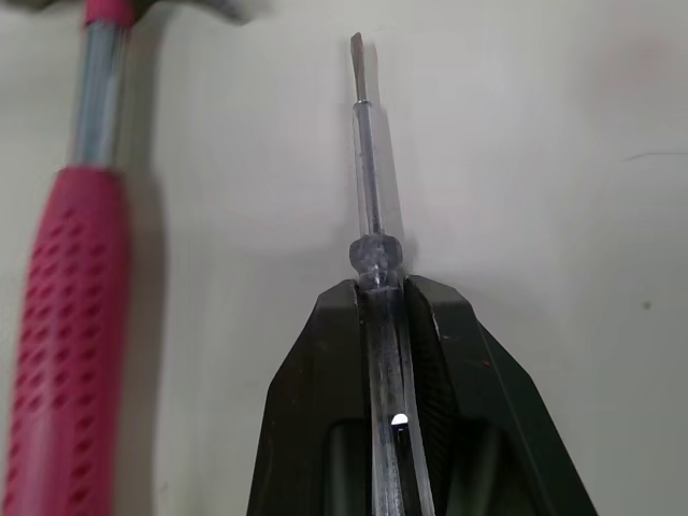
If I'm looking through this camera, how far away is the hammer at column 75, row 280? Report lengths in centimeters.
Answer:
Its depth is about 9.3 centimeters.
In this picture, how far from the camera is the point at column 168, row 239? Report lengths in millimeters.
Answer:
I'd estimate 108 millimeters.
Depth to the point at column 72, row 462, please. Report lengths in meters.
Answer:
It's roughly 0.086 meters from the lens.
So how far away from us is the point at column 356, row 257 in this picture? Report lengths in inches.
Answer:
Depth: 3.7 inches.
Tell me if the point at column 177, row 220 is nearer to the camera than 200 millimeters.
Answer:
Yes.
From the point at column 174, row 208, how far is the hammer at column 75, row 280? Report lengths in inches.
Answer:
1.1 inches
